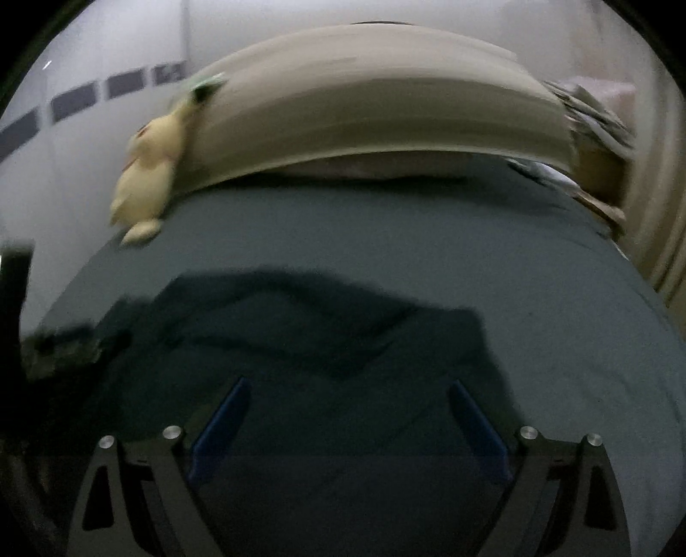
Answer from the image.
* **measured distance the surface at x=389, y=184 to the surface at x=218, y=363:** 526 mm
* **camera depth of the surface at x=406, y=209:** 452 mm
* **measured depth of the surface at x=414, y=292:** 297 mm
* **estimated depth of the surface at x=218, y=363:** 159 mm
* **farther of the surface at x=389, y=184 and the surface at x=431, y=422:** The surface at x=389, y=184
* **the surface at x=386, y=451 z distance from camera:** 136 mm
